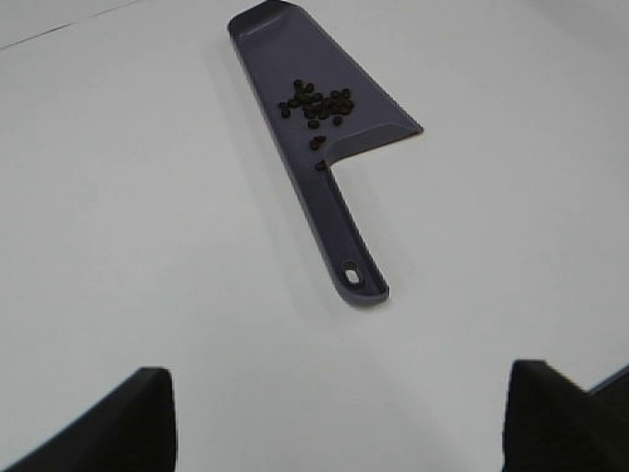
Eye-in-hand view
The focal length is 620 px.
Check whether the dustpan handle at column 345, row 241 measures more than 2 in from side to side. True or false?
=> false
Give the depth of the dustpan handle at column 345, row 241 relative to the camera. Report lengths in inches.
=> I'd say 16.7 in.
